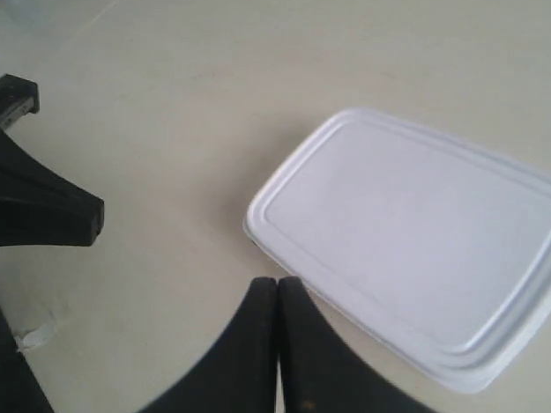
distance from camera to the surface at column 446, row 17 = 47 cm.
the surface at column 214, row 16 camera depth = 65 cm.
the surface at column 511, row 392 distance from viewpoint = 26 cm.
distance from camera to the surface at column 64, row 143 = 60 cm.
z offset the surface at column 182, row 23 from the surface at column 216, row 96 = 14 cm.
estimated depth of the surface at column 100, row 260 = 45 cm.
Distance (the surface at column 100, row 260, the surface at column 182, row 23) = 41 cm.
